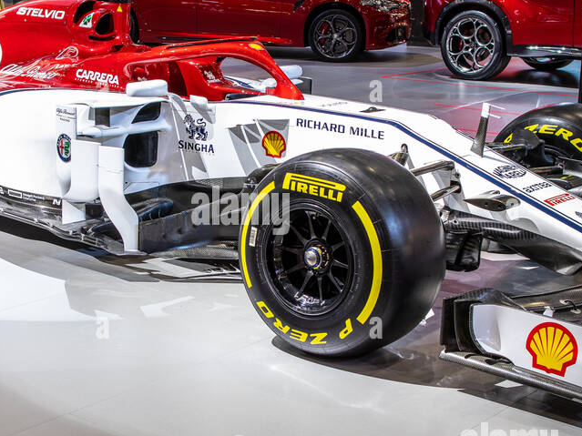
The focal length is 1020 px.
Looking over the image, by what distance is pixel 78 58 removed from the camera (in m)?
5.74

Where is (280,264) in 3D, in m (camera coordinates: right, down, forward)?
(-0.05, 0.19, 4.18)

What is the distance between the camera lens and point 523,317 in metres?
3.55

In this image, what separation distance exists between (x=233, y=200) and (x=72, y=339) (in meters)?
1.18

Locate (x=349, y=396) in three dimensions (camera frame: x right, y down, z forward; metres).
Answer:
(0.21, 0.66, 3.75)

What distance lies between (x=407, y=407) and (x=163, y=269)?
75.5 inches

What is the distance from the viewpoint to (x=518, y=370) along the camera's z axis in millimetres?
3596

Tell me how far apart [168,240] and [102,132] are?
621 millimetres

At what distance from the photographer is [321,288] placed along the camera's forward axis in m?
4.06

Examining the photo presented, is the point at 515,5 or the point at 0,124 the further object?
the point at 515,5

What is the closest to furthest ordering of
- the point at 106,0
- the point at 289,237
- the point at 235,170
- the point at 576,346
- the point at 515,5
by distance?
the point at 576,346 < the point at 289,237 < the point at 235,170 < the point at 106,0 < the point at 515,5

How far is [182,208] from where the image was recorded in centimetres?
523

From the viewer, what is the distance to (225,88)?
5.20 meters

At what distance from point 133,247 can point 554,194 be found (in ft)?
6.49

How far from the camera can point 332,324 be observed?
393 centimetres

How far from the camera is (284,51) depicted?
14808 mm

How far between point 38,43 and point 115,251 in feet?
6.02

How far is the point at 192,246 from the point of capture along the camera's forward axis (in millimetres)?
5066

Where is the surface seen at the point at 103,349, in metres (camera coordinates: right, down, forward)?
(-0.77, 0.54, 4.11)

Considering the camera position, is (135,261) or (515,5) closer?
(135,261)

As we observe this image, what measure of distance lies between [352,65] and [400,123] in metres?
8.32

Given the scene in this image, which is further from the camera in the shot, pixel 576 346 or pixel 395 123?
pixel 395 123

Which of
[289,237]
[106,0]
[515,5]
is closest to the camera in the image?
[289,237]
